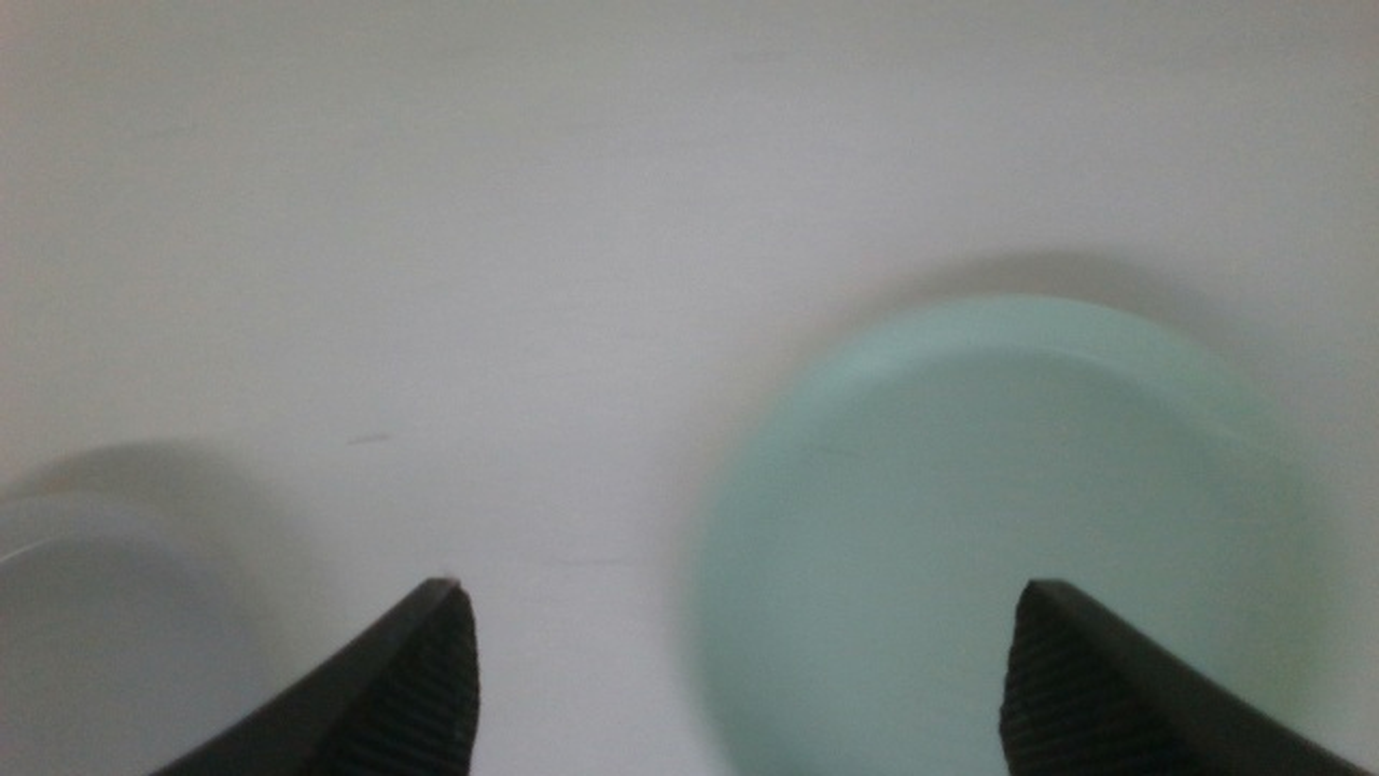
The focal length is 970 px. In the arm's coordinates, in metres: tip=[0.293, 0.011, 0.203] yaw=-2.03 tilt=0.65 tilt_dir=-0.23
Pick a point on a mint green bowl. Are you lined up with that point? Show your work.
Mint green bowl: at (1003, 529)
Where the gripper would land if lowered straight down: (819, 667)
Offset right in the picture ≈ 0.057 m
Offset up in the picture ≈ 0.040 m
Picture right, in the arm's axes = (cos(yaw), sin(yaw)) = (cos(-2.03), sin(-2.03)) = (-0.443, -0.896)
Picture up, in the arm's axes = (-sin(yaw), cos(yaw)) = (0.896, -0.443)
Move = offset right · picture right + offset up · picture up = 0.057 · (-0.443, -0.896) + 0.040 · (0.896, -0.443) = (0.011, -0.069) m
Target = tip + move = (0.293, 0.011) + (0.011, -0.069) = (0.304, -0.058) m
Length of the move = √(0.011² + (-0.069)²) = 0.070 m
Lined up (within 0.02 m)? 0.070 ≥ 0.02, so no
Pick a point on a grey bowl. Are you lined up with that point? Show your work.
Grey bowl: at (98, 626)
Where the gripper would land if lowered straight down: (819, 667)
Offset right in the picture ≈ -0.254 m
Offset up in the picture ≈ 0.014 m
Picture right, in the arm's axes = (cos(yaw), sin(yaw)) = (cos(-2.03), sin(-2.03)) = (-0.443, -0.896)
Picture up, in the arm's axes = (-sin(yaw), cos(yaw)) = (0.896, -0.443)
Move = offset right · picture right + offset up · picture up = -0.254 · (-0.443, -0.896) + 0.014 · (0.896, -0.443) = (0.125, 0.221) m
Target = tip + move = (0.293, 0.011) + (0.125, 0.221) = (0.418, 0.232) m
Length of the move = √(0.125² + 0.221²) = 0.254 m
Lined up (within 0.02 m)? 0.254 ≥ 0.02, so no
